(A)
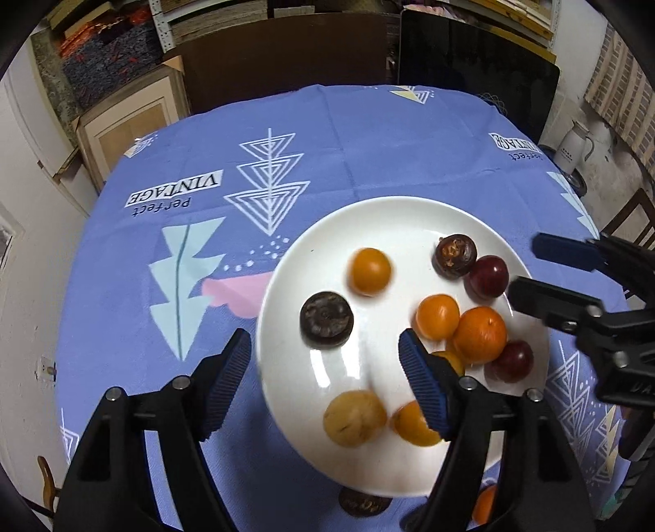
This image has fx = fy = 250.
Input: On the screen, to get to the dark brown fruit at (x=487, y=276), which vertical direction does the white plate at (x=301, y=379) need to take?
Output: Up.
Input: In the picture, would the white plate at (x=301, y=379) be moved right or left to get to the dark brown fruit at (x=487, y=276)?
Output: Right.
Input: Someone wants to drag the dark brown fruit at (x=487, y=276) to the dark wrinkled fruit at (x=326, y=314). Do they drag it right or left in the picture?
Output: Left.
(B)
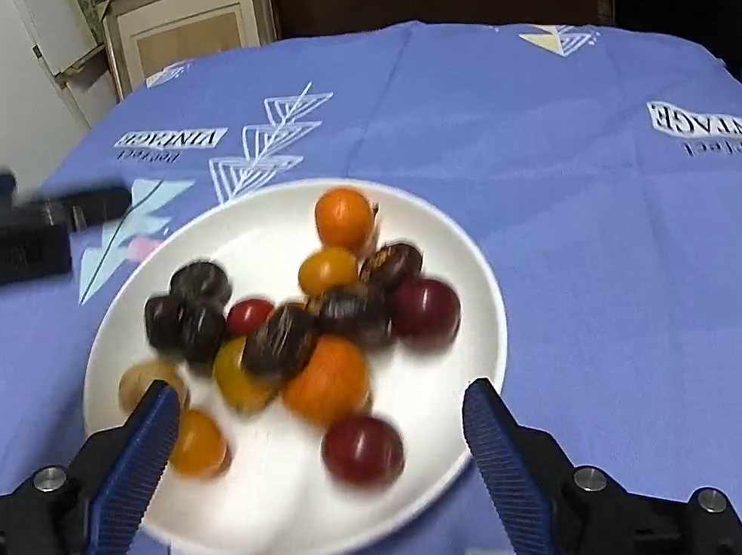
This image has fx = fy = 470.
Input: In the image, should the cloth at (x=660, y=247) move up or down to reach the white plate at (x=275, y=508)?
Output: Down.
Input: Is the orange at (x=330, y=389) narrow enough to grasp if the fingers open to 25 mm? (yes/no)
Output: No.
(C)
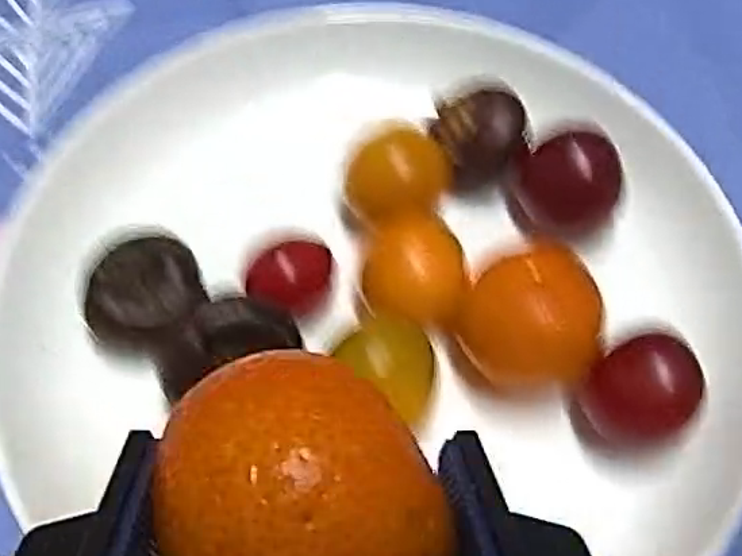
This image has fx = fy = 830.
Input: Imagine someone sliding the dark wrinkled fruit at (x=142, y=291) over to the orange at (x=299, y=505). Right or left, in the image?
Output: Right.
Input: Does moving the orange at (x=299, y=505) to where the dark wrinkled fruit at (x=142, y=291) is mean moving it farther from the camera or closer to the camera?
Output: Farther.
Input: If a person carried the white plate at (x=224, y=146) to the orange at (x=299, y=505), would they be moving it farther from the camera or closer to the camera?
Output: Closer.
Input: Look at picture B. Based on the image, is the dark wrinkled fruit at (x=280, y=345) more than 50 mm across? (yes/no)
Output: No.
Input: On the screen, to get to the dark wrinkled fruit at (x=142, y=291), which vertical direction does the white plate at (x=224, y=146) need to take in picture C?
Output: Down.
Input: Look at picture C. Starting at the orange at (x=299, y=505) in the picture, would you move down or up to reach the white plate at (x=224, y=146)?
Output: Up.
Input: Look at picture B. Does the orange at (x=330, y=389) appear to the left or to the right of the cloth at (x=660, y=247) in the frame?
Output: Left.
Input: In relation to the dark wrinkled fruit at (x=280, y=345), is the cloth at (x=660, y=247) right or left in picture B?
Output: Right.
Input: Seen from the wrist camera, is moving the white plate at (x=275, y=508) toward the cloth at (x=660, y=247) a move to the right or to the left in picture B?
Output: Right.
